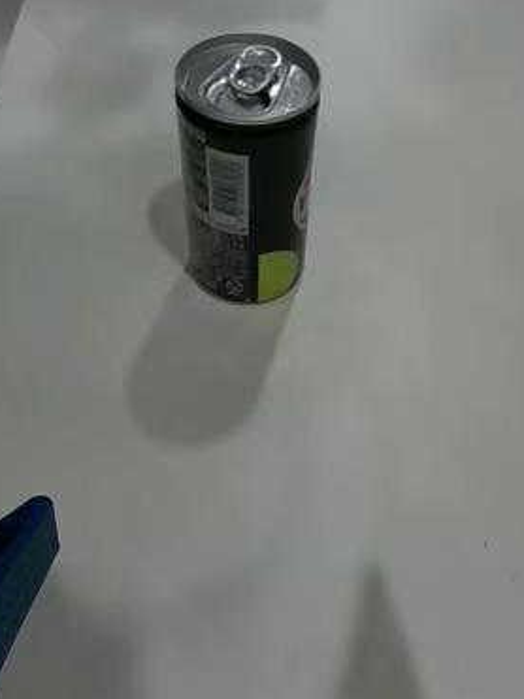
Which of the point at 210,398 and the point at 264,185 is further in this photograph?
the point at 210,398

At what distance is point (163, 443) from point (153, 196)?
13.3cm

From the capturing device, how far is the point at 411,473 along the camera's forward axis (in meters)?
0.283

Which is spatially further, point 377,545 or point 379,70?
point 379,70

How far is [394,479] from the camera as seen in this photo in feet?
0.924

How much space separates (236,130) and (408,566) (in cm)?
16.2

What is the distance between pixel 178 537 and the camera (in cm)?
26.7

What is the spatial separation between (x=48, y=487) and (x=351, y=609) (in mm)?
116

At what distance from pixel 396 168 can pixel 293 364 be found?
136 millimetres

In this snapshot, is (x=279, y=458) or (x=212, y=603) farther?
(x=279, y=458)

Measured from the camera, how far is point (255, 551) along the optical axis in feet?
0.867

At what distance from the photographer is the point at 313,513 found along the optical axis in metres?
0.273

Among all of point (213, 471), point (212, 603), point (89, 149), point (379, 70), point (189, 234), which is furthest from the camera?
point (379, 70)

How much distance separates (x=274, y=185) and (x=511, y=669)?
0.607 feet

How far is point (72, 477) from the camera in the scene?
0.278m

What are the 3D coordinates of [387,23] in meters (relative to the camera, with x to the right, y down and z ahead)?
(0.080, -0.209, 0.456)

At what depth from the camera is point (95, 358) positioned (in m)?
0.307

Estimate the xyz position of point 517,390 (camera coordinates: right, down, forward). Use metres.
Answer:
(0.108, 0.017, 0.307)

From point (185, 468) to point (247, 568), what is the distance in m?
0.044

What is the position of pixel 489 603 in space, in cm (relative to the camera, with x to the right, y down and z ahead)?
(7.9, 8.8, 25.7)

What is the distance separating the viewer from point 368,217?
358 mm

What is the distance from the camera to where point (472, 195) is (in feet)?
1.222

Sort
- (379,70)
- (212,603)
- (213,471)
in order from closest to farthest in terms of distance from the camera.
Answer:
(212,603) → (213,471) → (379,70)
